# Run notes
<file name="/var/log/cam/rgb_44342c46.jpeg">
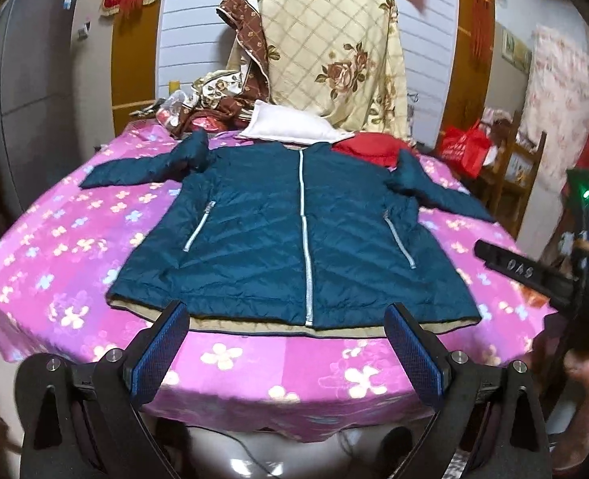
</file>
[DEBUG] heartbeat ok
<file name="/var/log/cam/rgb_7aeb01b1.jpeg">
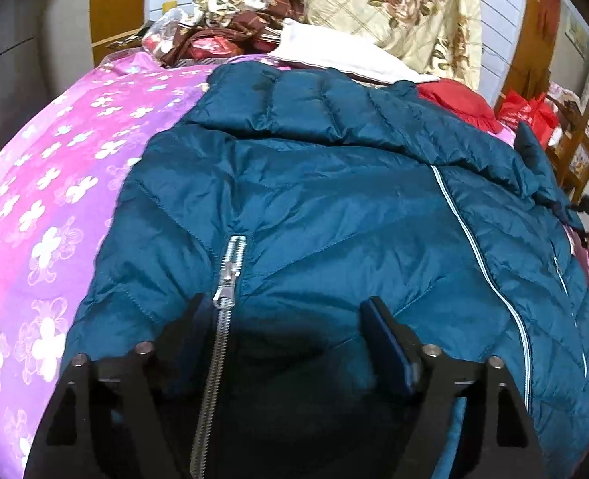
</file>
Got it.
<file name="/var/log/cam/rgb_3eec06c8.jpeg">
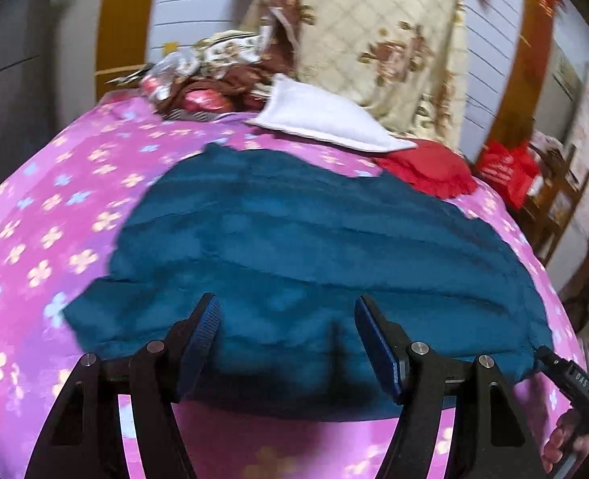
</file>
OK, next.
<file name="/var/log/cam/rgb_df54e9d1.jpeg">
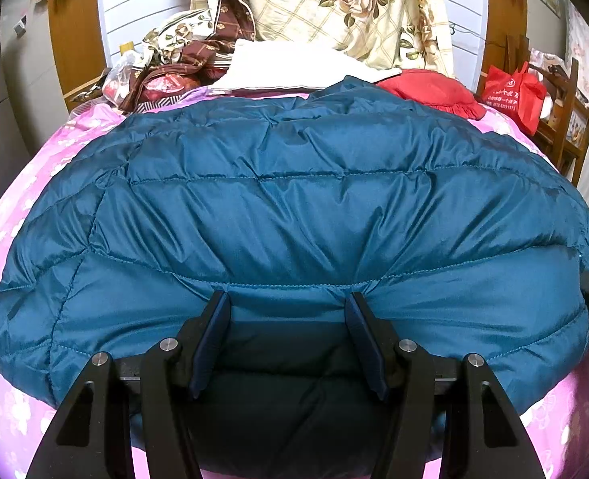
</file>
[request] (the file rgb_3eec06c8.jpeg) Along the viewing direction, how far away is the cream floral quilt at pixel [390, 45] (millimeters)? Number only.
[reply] 662
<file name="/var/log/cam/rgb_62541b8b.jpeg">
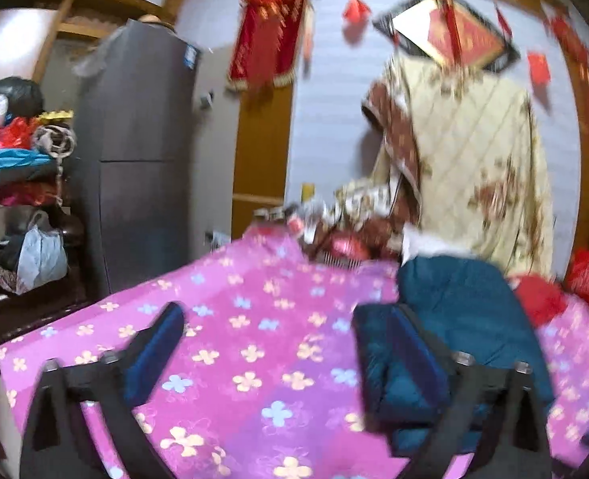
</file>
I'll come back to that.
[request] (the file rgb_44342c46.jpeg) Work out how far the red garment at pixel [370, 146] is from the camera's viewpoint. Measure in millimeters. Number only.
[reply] 845
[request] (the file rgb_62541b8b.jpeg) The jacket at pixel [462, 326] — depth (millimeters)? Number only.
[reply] 255
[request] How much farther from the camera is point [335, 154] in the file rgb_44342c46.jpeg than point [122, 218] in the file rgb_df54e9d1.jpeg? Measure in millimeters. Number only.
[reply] 639
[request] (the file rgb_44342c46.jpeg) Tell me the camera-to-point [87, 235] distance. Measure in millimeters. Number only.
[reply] 360
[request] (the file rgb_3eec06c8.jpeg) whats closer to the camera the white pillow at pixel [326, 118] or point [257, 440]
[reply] point [257, 440]
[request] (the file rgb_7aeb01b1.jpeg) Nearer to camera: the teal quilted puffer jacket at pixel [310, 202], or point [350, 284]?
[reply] point [350, 284]
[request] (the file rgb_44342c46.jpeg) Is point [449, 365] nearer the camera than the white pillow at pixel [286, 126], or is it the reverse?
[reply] point [449, 365]
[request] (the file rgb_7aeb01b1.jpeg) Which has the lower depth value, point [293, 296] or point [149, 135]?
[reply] point [293, 296]
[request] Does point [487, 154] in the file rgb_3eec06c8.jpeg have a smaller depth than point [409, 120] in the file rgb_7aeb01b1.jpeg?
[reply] no
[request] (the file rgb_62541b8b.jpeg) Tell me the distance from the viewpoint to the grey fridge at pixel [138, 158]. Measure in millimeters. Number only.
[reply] 921
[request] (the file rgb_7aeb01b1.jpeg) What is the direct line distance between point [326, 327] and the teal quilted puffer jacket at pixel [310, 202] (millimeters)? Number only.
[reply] 77
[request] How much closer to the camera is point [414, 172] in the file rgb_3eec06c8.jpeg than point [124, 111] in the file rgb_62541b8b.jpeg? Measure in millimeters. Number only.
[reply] 219
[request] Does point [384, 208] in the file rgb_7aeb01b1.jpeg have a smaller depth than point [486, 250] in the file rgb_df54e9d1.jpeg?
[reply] no
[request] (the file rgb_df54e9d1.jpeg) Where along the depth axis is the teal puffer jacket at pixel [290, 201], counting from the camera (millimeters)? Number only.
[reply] 119
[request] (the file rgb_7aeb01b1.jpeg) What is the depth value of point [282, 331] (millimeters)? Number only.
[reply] 105
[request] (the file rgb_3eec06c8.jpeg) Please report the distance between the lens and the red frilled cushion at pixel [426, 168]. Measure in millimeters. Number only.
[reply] 552
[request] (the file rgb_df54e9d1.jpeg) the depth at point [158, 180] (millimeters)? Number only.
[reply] 127
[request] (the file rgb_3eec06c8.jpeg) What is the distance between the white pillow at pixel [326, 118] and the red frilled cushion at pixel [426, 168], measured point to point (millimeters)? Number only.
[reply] 292
